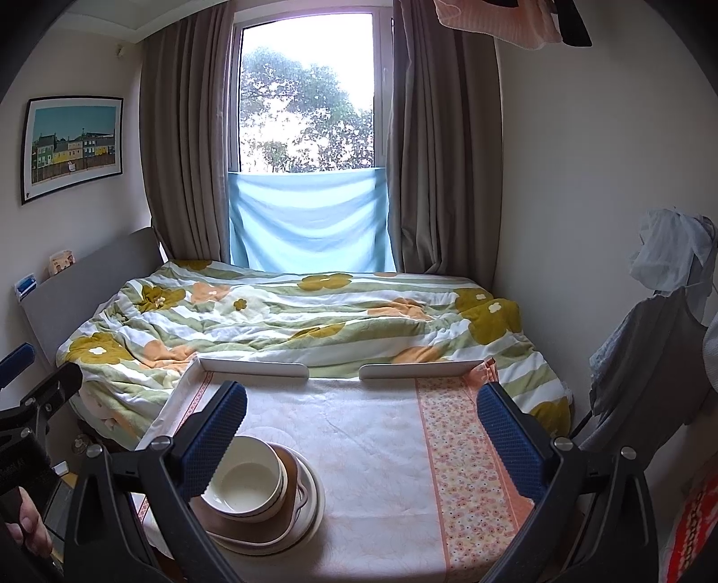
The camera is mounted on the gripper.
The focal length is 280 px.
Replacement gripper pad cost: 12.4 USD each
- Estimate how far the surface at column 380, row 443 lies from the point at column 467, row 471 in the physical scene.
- approx. 149 mm
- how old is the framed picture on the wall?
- can't tell from the photo
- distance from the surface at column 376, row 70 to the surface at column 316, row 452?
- approx. 1977 mm
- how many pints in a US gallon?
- 8 pints
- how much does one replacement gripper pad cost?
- One replacement gripper pad costs 12.4 USD.
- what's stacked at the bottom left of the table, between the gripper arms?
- It's a stack of dishes with a bowl on top.
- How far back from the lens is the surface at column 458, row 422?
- approx. 436 mm
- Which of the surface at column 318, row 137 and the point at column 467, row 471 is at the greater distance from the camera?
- the surface at column 318, row 137
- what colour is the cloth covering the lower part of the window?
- light blue
